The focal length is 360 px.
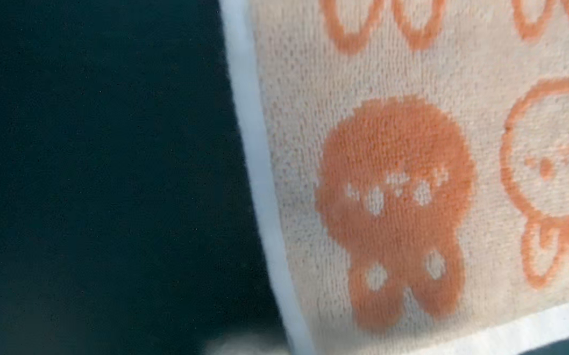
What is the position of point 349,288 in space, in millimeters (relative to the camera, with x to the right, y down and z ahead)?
(20, 31, 104)

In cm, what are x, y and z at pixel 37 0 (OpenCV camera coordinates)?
(-5.4, -3.7, 9.7)

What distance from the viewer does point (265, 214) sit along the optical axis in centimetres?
10.1

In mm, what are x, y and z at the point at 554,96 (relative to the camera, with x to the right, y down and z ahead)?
(89, -25, 103)

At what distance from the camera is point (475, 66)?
0.328 ft

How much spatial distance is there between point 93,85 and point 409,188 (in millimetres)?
85

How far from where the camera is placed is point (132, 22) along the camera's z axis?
0.324 feet

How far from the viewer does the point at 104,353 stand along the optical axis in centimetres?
11.1

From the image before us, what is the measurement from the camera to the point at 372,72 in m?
0.098

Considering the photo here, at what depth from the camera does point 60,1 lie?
0.319 feet

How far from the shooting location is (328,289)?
0.341ft

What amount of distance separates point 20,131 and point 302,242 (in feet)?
0.232

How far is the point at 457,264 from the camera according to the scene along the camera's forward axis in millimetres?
106

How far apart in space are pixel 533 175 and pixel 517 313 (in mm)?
47

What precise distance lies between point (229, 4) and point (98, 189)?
2.15 inches

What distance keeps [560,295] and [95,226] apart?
0.151 meters

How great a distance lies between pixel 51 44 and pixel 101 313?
0.209 ft

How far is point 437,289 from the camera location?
107mm
